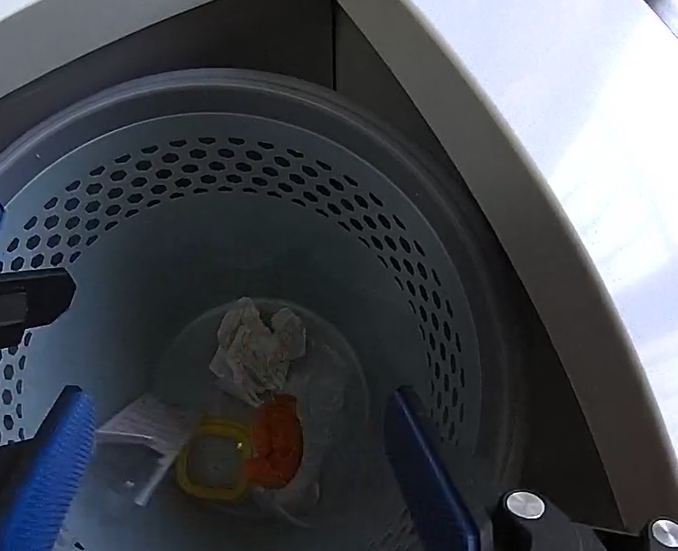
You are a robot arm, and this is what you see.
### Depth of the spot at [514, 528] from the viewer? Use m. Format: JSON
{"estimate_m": 0.08}

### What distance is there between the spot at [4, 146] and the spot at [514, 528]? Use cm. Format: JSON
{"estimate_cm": 25}

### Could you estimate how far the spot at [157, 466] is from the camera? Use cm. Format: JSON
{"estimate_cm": 37}

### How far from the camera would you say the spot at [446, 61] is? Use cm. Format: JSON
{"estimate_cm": 14}

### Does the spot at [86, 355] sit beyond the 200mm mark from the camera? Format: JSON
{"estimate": true}

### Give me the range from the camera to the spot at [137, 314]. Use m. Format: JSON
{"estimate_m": 0.36}

